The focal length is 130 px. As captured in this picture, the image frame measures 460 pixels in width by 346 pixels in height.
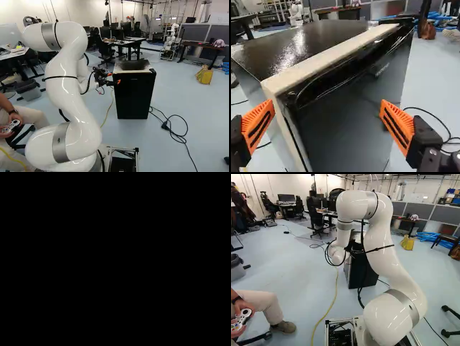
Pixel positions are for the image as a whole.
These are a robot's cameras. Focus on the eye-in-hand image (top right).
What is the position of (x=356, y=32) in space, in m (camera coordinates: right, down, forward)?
(0.033, -0.157, 0.386)

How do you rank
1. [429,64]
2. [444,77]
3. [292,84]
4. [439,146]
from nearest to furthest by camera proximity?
[439,146] < [292,84] < [444,77] < [429,64]

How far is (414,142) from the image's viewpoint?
0.414ft

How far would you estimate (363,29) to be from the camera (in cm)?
40.8

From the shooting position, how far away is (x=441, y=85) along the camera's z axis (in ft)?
4.917

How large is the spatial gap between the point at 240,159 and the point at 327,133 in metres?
0.145

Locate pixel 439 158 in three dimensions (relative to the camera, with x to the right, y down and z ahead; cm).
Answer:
(7.0, 5.4, 11.5)

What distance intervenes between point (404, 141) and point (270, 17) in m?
6.193

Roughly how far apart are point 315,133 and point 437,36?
3282mm

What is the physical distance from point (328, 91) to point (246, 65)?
185 millimetres

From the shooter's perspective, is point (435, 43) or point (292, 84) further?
point (435, 43)

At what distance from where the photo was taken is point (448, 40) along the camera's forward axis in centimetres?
252.3

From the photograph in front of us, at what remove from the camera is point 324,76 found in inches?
8.12

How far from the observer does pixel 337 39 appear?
34.4 cm

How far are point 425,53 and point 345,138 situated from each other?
2.288 meters

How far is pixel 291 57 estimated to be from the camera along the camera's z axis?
26.2 cm

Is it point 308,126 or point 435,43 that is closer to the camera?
point 308,126

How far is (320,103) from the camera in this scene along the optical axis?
0.198 metres

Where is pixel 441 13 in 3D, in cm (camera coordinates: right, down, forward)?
(246.6, -189.3, 361.7)

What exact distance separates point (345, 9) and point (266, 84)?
3176 millimetres

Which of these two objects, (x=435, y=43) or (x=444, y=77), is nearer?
(x=444, y=77)

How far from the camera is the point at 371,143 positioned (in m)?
0.471

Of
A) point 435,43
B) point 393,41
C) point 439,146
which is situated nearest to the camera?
point 439,146
